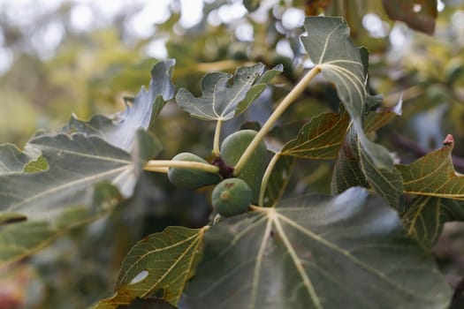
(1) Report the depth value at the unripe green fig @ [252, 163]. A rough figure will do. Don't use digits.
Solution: Four hundred eighty-six millimetres
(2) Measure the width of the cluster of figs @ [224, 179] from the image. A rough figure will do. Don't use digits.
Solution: Fifty-seven millimetres
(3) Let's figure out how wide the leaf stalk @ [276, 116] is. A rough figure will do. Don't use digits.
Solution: Five millimetres
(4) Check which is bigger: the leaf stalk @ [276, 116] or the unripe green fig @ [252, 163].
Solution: The leaf stalk
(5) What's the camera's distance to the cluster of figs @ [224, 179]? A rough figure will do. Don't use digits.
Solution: Four hundred sixty-six millimetres
